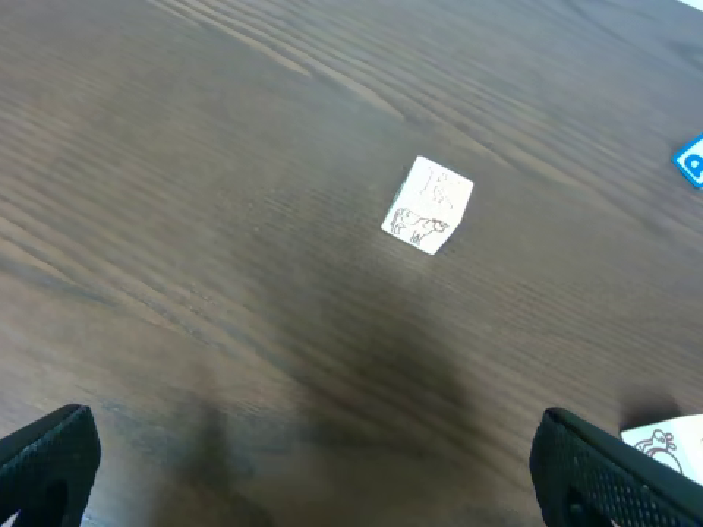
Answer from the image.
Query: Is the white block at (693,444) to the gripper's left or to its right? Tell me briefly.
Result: From what I can see, right.
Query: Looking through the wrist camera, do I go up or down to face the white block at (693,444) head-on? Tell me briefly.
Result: Needs to go down.
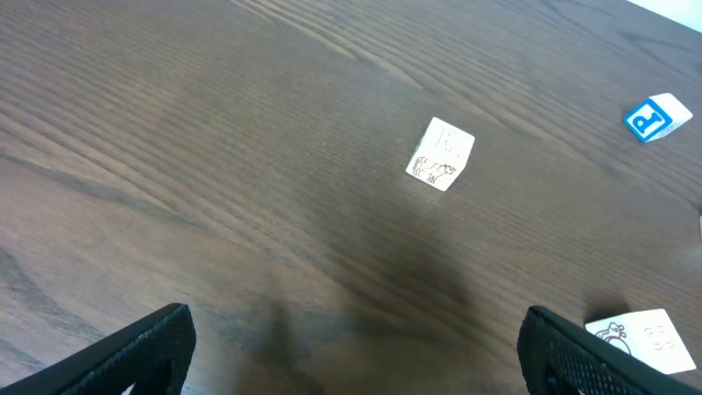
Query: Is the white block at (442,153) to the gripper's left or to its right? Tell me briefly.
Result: From what I can see, right.
